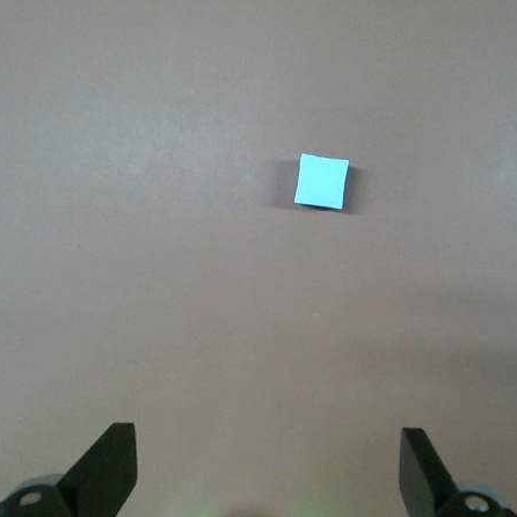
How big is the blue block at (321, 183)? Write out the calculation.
Physical span ≈ 5.7 cm
Opposite edges: (318, 205), (325, 158)
Apparent span = √((325 − 318)² + (205 − 158)²) = 48 px
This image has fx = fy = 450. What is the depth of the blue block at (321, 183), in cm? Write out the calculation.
Depth = focal length × physical span ÷ apparent span = 450 × 5.7 ÷ 48 = 53.4 cm
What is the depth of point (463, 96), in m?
0.578
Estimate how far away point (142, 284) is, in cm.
64.6
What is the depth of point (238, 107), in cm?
59.8
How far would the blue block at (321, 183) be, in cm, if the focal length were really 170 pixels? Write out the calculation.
Depth = focal length × physical span ÷ apparent span = 170 × 5.7 ÷ 48 = 20.2 cm
